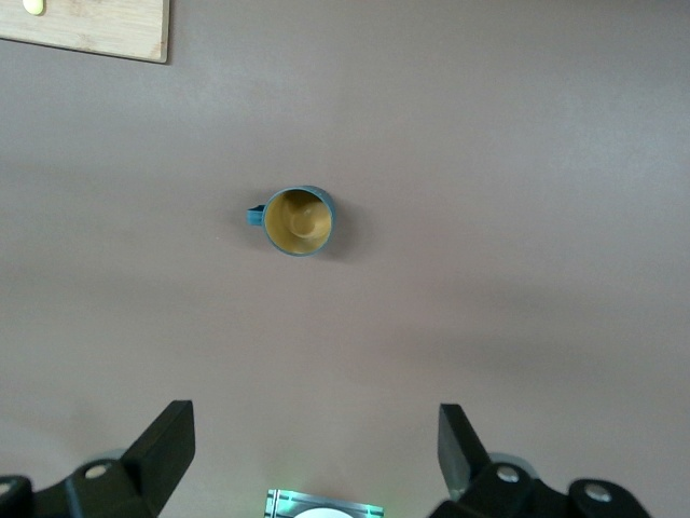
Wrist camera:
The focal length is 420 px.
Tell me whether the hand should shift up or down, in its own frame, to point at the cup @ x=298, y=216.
Up.
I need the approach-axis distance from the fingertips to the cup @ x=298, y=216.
Approx. 16.8 in.
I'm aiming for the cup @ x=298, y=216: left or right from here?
Left.
